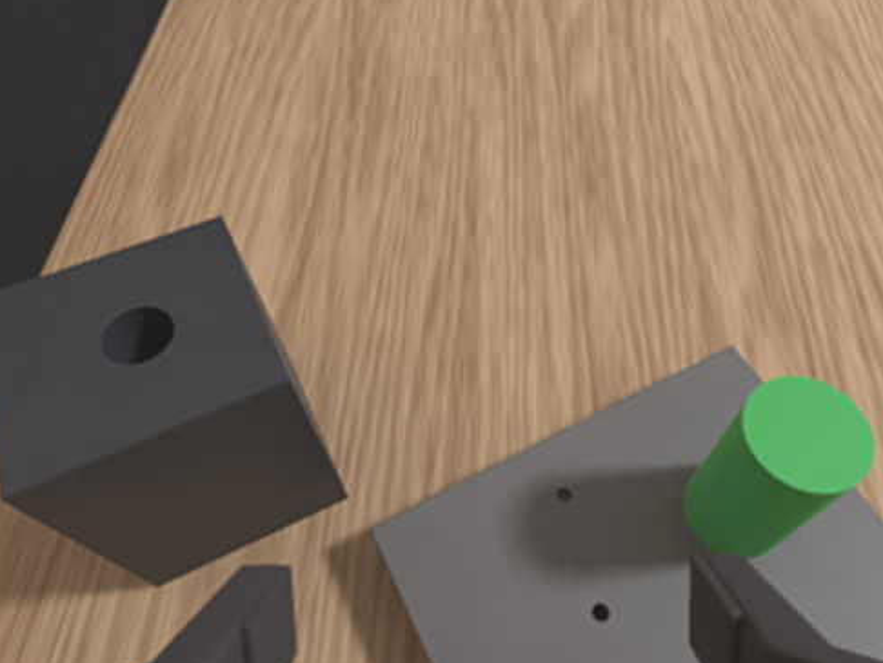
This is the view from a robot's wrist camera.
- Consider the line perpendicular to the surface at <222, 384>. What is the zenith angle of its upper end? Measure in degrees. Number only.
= 0
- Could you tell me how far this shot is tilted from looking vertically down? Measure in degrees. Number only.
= 34
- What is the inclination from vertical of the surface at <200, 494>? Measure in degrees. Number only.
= 0
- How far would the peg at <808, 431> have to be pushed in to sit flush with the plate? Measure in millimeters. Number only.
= 53
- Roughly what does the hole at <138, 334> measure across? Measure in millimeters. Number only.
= 17
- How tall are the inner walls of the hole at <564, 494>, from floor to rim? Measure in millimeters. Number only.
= 4
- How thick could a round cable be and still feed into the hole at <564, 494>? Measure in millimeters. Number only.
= 5
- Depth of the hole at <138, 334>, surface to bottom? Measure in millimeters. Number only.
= 16
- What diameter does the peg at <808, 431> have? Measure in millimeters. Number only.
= 29
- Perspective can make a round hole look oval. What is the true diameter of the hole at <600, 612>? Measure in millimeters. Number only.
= 5
